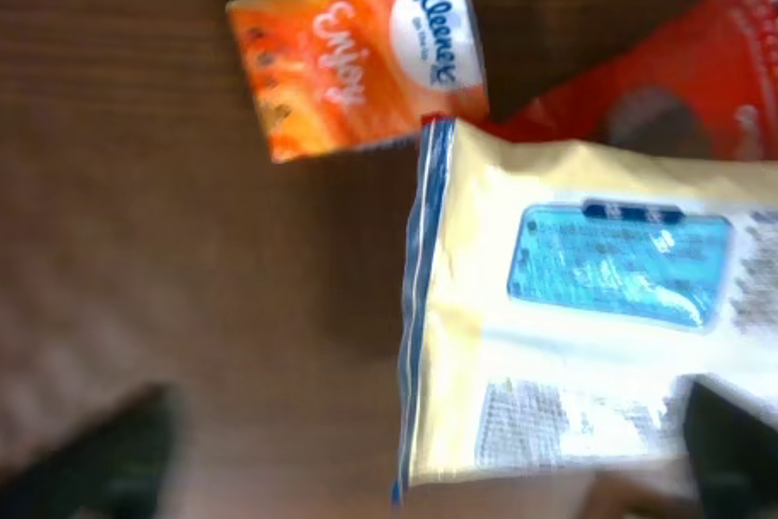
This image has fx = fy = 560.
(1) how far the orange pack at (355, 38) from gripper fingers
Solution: 12 centimetres.
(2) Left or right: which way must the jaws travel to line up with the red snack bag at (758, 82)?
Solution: Right.
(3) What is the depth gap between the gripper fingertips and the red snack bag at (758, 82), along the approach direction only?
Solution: 10 centimetres.
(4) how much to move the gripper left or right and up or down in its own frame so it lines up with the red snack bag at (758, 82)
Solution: Right by 10 centimetres, then up by 3 centimetres.
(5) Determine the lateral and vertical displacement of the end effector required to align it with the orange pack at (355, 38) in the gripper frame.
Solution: Left by 2 centimetres, then up by 4 centimetres.
